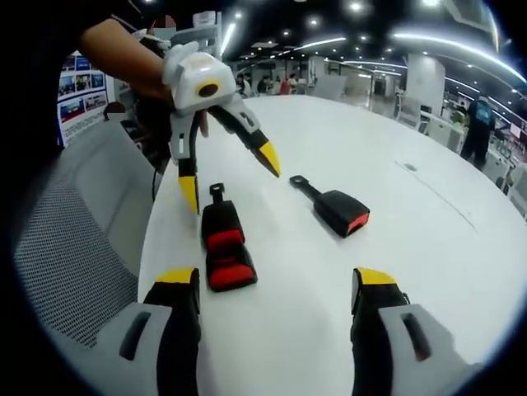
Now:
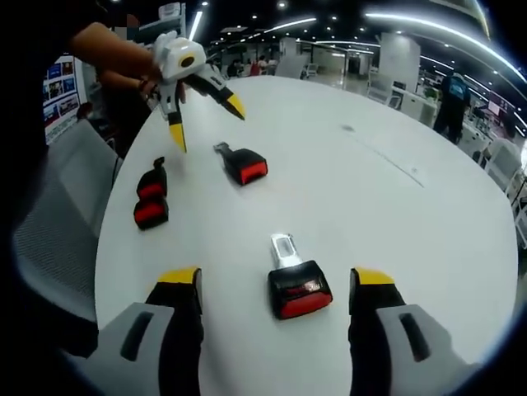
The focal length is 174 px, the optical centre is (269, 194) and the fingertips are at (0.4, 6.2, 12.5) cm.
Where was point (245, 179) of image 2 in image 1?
[349, 231]
